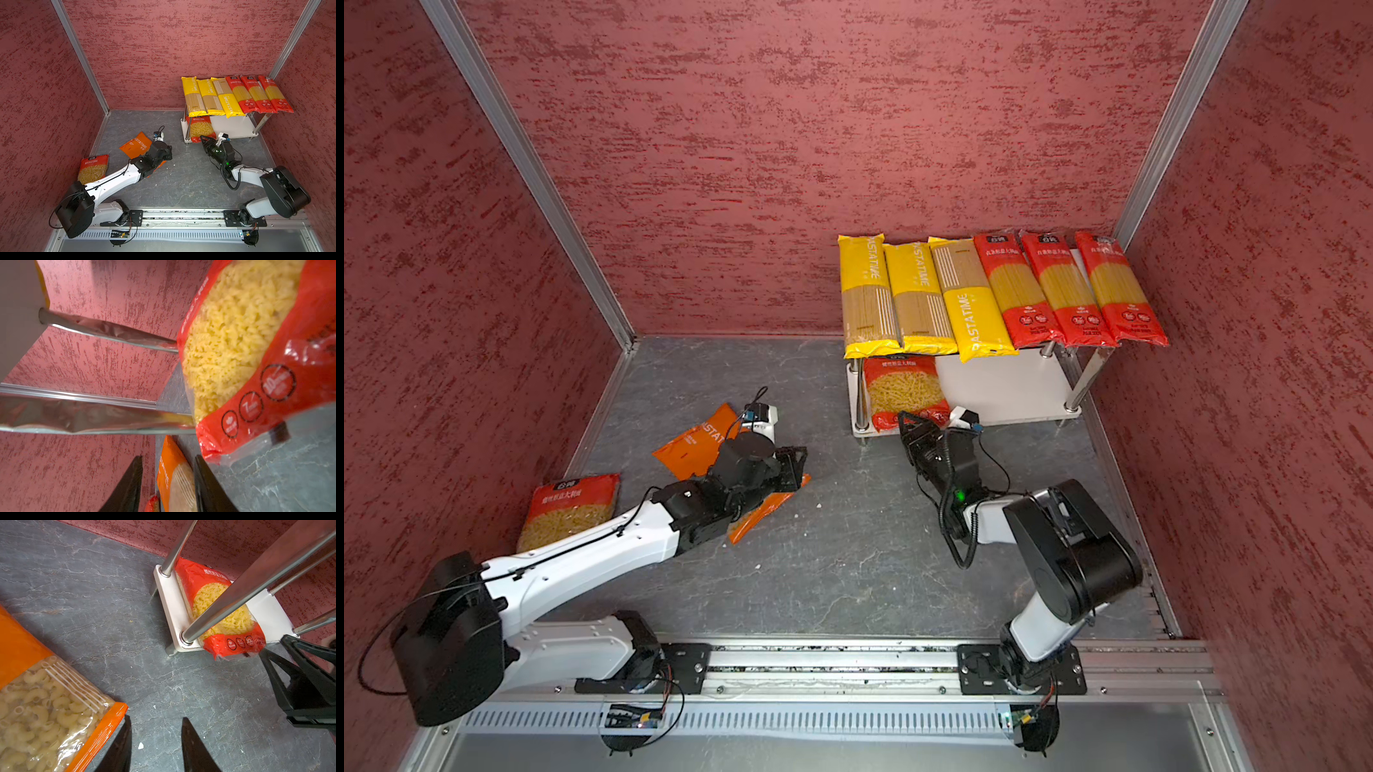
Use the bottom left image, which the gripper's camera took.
the depth at the orange pasta bag at (0,672), in m?
Roughly 0.160 m.

Align with the orange pasta bag at (0,672): left or right?
Left.

